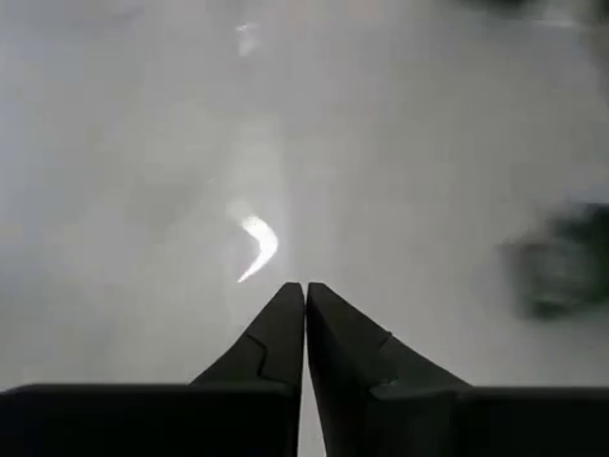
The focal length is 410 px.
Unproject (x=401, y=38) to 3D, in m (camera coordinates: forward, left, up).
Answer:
(0.409, -0.094, 0.185)

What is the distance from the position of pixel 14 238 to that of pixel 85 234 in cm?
5.1

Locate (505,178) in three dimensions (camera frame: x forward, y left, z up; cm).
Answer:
(36.8, -17.2, 4.3)

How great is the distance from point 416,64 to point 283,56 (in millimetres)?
127

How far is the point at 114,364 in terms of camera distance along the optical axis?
0.27 m

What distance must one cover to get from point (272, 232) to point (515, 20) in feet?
1.14

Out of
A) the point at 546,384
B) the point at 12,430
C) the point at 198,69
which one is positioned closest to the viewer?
the point at 12,430

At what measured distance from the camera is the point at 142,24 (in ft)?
1.21

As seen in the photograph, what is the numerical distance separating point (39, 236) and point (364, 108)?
28.6cm

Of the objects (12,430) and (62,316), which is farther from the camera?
(62,316)

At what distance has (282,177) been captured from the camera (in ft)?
1.10

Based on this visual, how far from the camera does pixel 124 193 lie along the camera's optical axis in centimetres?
30.9

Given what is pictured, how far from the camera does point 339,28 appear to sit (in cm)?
40.2

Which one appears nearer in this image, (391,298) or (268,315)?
(268,315)

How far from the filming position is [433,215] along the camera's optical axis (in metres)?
0.34

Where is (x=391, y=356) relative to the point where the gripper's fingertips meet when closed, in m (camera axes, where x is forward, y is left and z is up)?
(-0.043, -0.013, -0.001)

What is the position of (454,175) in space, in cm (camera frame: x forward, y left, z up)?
(36.1, -12.7, 4.5)

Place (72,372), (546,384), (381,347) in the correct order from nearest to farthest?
(381,347) < (72,372) < (546,384)

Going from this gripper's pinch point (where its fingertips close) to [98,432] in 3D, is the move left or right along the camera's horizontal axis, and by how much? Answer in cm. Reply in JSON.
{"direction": "left", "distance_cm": 1.8}

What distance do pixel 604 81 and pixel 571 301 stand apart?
0.24 m

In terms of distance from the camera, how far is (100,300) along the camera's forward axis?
0.28 metres

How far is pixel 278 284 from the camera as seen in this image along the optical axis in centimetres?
30.3

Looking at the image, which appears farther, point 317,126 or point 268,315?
point 317,126

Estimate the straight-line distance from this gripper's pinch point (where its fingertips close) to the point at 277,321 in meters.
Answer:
0.03

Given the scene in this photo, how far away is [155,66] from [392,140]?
0.718 ft

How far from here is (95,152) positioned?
1.039ft

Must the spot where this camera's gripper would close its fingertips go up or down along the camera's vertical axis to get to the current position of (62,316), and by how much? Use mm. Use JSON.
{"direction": "down", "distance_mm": 41}
